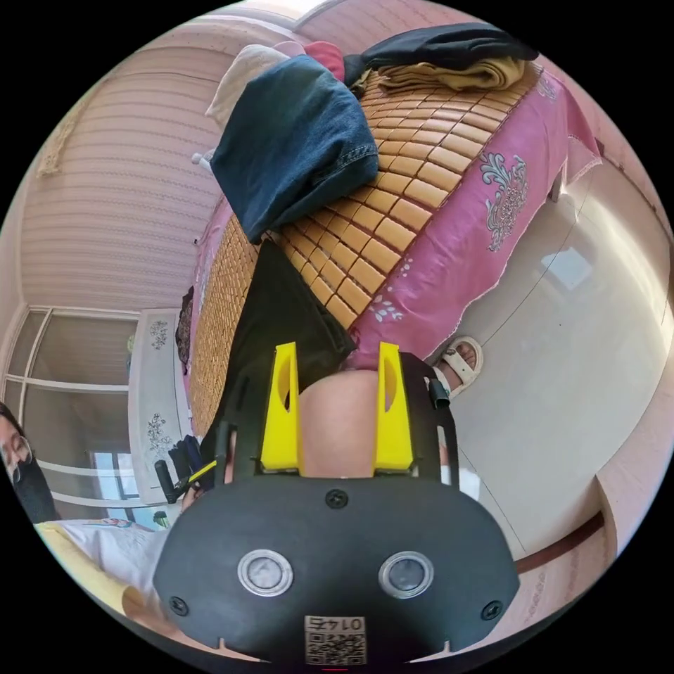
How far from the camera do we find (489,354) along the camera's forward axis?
1.792 ft

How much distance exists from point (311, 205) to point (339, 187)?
0.05 metres

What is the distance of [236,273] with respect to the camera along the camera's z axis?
552 mm

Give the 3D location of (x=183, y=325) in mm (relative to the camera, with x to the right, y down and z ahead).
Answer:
(-1261, -104, 1334)

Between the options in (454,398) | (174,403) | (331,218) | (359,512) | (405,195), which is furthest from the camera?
(174,403)

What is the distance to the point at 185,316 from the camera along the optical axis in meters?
1.34

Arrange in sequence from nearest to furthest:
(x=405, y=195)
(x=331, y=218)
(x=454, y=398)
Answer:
(x=405, y=195)
(x=331, y=218)
(x=454, y=398)

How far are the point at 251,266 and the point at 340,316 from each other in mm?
341

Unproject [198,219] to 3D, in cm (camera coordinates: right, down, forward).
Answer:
(-135.4, -116.0, 146.3)

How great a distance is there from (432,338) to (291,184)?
31.0 cm

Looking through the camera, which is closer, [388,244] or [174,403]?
[388,244]

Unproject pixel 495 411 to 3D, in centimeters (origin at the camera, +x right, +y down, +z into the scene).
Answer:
(53.2, 24.6, 50.5)

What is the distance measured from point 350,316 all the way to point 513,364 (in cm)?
62.2

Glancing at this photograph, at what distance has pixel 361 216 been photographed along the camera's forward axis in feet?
0.71

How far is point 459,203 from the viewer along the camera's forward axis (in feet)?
0.51

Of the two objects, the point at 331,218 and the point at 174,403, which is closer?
the point at 331,218

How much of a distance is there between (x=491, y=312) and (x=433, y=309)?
497 mm

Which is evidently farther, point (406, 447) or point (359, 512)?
point (406, 447)

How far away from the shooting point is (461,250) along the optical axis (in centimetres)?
19.2

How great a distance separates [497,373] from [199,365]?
135.3 centimetres

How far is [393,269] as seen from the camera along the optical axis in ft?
0.66

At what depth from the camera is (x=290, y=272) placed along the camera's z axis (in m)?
0.29

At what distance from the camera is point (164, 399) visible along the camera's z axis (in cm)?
125.7
